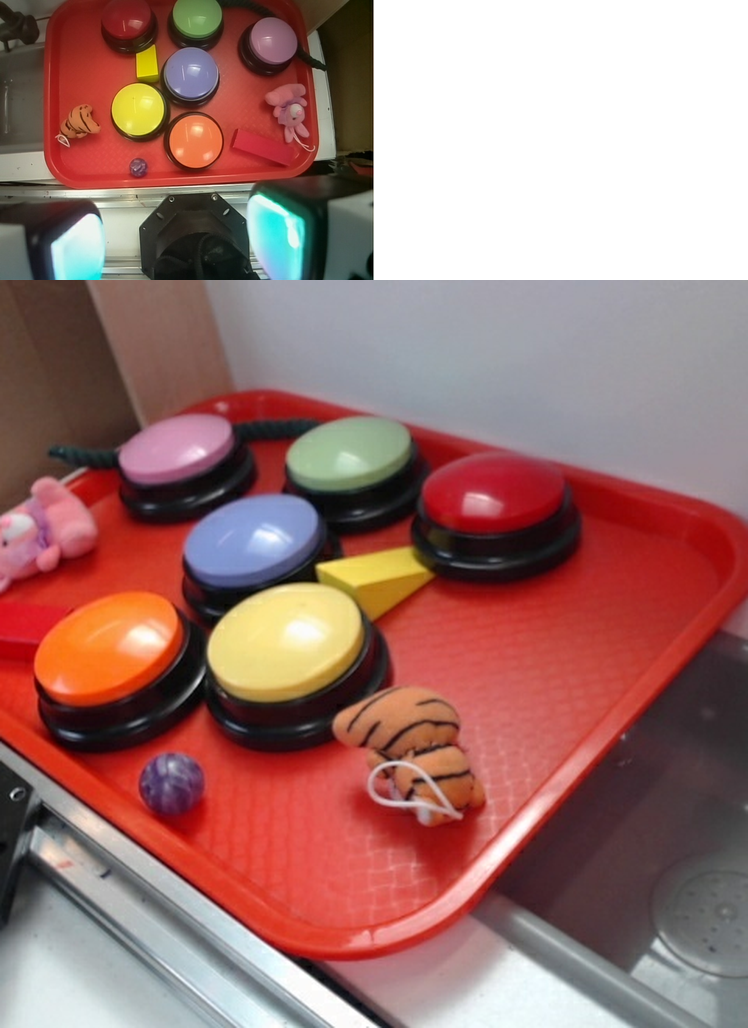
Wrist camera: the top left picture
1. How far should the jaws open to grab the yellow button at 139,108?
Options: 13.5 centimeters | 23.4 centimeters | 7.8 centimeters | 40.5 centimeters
7.8 centimeters
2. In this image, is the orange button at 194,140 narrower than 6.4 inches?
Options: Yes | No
Yes
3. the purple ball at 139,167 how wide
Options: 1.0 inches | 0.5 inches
1.0 inches
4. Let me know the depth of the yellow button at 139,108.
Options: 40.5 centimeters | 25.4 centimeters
25.4 centimeters
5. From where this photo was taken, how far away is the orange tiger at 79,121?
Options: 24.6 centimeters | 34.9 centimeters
24.6 centimeters
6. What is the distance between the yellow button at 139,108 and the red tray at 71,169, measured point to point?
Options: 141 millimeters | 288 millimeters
141 millimeters
